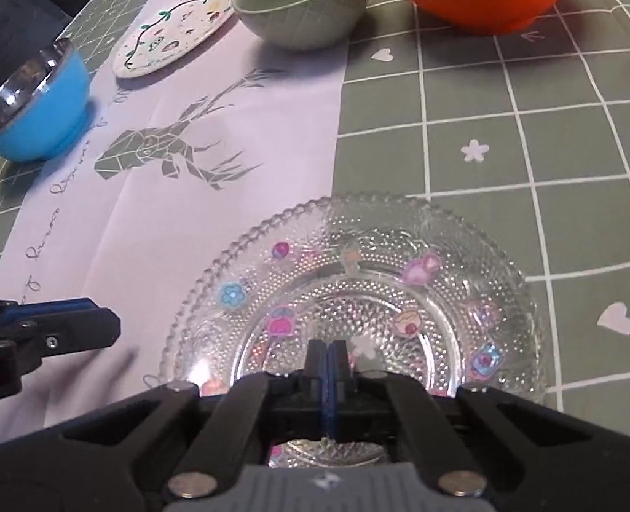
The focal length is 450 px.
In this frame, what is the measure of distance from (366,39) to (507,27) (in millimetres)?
98

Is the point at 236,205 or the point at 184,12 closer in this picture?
the point at 236,205

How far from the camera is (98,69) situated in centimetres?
45.1

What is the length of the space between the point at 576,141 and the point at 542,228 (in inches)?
2.18

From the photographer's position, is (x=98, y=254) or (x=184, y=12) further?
(x=184, y=12)

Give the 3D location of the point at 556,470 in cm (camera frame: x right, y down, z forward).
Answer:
(3.5, 3.2, 5.5)

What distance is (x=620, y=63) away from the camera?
20.8 cm

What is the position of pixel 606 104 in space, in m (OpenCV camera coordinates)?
(0.153, -0.079, 0.198)

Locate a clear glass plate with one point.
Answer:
[354, 283]

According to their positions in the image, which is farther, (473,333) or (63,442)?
(473,333)

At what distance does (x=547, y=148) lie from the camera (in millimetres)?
199

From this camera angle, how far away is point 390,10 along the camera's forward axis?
30.3cm

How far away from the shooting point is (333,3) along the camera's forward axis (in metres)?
0.25

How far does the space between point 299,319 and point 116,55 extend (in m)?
0.39

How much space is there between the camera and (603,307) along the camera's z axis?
15.4 cm

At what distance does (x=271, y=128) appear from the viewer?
0.897 ft

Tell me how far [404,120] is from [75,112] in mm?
292

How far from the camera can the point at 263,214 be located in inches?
9.44
